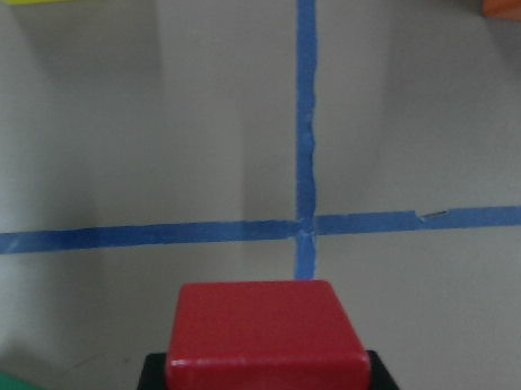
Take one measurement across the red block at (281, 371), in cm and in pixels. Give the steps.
True size ~ 5.0 cm
Opposite edges: (166, 371), (368, 371)
Size in pixels = 368 - 166 = 202 px
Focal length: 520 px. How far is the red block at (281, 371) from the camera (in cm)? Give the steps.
Depth = focal length * true size / size in pixels = 520 * 5.0 / 202 = 12.9 cm
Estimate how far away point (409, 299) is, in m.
0.263
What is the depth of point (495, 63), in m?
0.249
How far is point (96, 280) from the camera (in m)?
0.252
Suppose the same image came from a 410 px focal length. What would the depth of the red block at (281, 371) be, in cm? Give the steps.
Depth = focal length * true size / size in pixels = 410 * 5.0 / 202 = 10.1 cm
